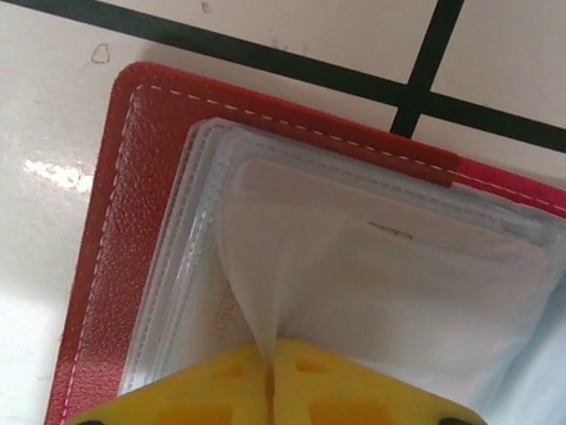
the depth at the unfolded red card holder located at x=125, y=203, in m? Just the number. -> 0.09
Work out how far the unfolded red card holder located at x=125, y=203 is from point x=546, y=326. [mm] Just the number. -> 79
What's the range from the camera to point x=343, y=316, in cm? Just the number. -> 9
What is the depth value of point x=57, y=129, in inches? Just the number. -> 3
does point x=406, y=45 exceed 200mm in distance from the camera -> no
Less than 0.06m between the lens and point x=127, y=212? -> no
